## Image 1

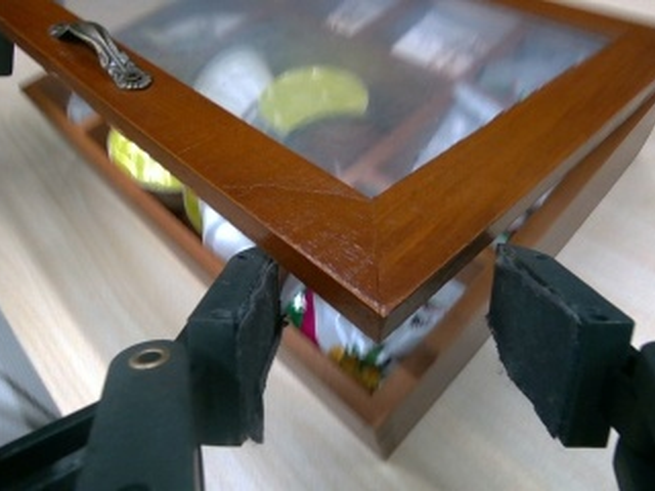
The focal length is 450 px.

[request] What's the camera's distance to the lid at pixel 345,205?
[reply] roughly 0.092 m
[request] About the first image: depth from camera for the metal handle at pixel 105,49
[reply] roughly 0.152 m
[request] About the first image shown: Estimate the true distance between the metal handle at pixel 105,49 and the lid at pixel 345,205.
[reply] roughly 0.115 m
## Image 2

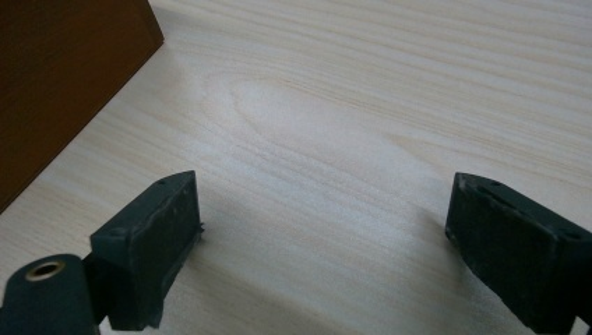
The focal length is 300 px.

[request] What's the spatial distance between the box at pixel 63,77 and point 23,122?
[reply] roughly 0.020 m
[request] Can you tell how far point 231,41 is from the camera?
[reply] roughly 0.148 m
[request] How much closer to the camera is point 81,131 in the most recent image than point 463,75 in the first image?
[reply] 0.067 m
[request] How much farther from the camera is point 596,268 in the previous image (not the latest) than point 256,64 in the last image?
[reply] 0.044 m
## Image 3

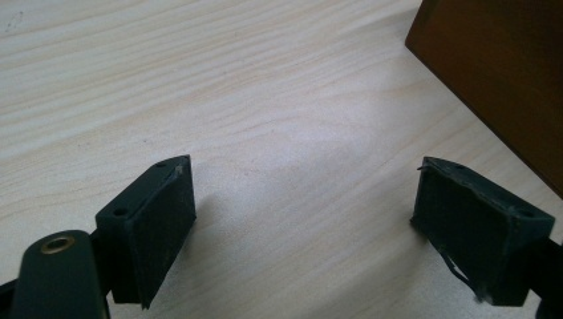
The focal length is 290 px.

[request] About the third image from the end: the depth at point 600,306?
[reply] roughly 0.068 m
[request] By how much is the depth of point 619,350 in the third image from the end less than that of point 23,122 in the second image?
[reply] 0.036 m
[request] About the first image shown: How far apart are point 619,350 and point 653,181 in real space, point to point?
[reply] roughly 0.185 m
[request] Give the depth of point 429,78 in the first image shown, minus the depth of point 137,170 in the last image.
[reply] 0.082 m
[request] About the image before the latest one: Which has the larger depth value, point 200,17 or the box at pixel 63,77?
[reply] point 200,17
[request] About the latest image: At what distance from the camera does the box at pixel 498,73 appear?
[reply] roughly 0.105 m
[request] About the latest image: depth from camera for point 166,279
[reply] roughly 0.091 m
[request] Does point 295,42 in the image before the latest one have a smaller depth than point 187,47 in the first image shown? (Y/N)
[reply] Y
